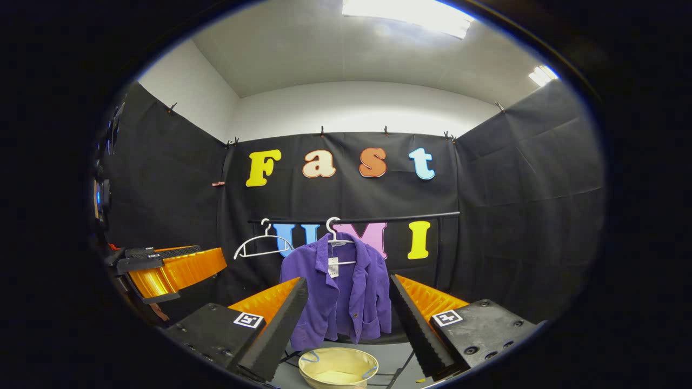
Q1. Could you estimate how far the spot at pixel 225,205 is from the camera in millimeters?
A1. 1045 mm

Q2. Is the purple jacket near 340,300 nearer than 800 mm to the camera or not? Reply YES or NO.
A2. YES

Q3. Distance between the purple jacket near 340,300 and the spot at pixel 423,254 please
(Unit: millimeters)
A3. 695 mm

